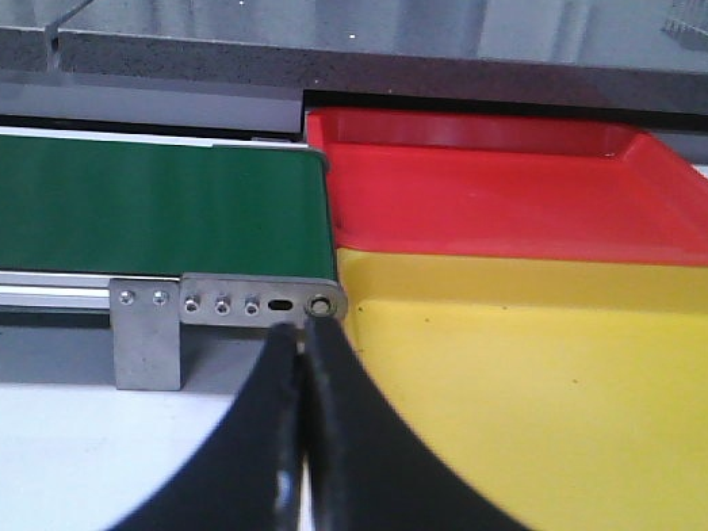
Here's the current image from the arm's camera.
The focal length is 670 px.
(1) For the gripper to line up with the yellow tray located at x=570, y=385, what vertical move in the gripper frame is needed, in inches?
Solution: Go 6.2 inches down.
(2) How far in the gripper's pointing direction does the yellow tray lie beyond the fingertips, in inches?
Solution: That'd be 8.2 inches.
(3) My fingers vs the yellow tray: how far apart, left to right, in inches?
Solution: 5.6 inches to the right or so.
